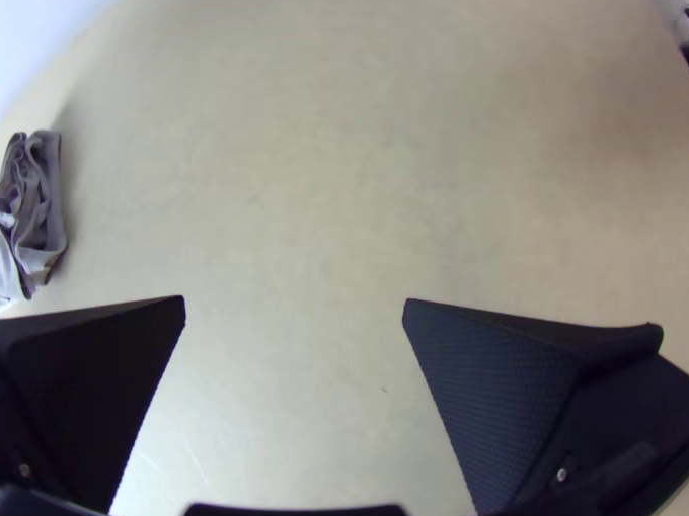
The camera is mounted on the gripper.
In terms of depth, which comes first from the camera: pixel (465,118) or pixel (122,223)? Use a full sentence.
In this photo, of pixel (465,118) and pixel (122,223), the one closer to the camera is pixel (465,118).
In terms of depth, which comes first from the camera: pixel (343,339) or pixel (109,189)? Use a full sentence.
In this photo, of pixel (343,339) and pixel (109,189), the one closer to the camera is pixel (343,339).
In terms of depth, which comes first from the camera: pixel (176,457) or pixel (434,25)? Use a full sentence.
In this photo, of pixel (176,457) and pixel (434,25), the one closer to the camera is pixel (434,25).
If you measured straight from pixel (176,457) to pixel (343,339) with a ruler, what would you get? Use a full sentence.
A straight line from pixel (176,457) to pixel (343,339) would be 7.4 inches long.
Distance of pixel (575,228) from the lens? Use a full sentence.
From the look of it, pixel (575,228) is 6.6 inches from the camera.
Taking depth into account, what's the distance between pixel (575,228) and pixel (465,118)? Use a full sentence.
The distance of pixel (575,228) from pixel (465,118) is about 3.6 inches.
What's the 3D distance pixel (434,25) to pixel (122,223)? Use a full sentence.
The 3D distance between pixel (434,25) and pixel (122,223) comes to 11.7 inches.
